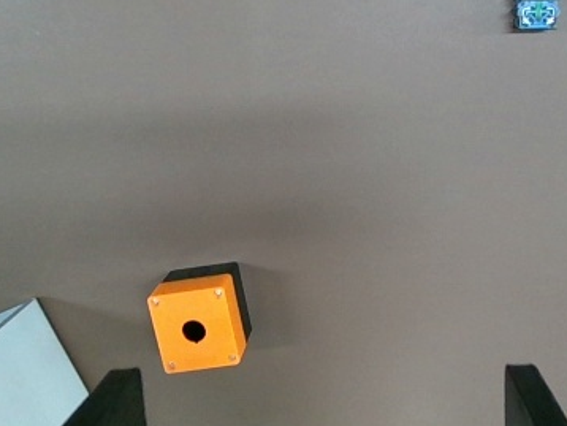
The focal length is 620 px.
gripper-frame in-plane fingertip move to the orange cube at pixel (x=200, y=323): 5in left / 6in down
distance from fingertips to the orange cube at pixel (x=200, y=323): 17in
